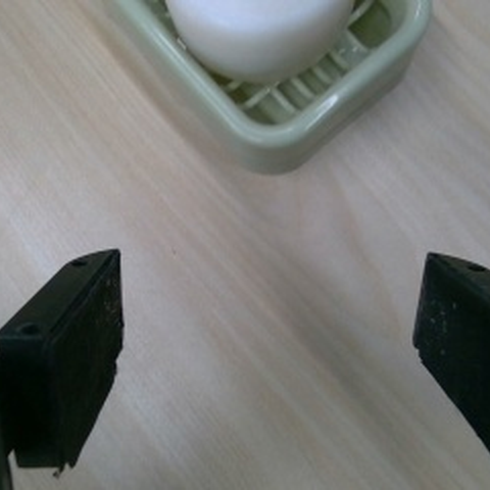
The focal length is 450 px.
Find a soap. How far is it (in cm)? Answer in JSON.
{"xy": [258, 27], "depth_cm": 13.5}
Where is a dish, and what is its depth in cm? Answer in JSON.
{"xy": [325, 105], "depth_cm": 15.2}
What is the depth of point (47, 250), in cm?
19.1
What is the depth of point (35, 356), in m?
0.07
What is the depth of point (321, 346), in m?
0.18
